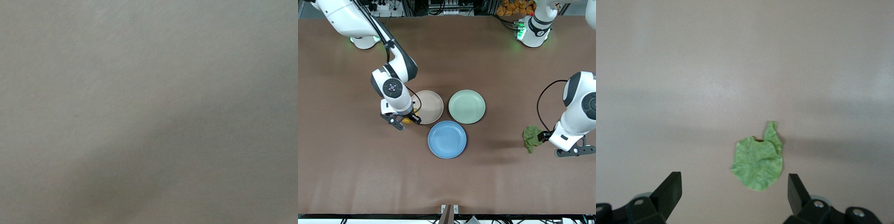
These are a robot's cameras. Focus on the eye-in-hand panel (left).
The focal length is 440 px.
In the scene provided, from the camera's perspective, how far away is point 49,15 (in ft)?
0.686

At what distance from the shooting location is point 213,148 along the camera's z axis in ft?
0.727

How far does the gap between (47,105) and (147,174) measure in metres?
0.060

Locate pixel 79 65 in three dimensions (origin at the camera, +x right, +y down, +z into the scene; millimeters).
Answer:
(-34, -22, 212)

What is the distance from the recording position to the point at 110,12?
0.213 meters

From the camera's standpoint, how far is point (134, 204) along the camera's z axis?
8.53 inches

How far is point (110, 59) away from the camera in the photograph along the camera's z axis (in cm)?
21.4

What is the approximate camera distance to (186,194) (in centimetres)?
22.0

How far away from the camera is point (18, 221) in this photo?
209mm

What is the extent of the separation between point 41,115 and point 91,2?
2.33 inches

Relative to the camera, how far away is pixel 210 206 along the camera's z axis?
0.222 metres

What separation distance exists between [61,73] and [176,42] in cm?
5.8

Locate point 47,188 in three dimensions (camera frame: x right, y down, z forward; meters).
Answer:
(-0.050, 0.038, 0.210)

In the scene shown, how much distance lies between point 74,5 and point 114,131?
0.208ft

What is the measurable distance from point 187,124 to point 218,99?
0.78 inches

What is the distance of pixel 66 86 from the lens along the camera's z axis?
0.211 metres

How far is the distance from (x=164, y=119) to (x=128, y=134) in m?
0.019

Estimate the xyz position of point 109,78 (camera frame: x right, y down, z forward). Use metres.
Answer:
(-0.020, -0.016, 0.214)
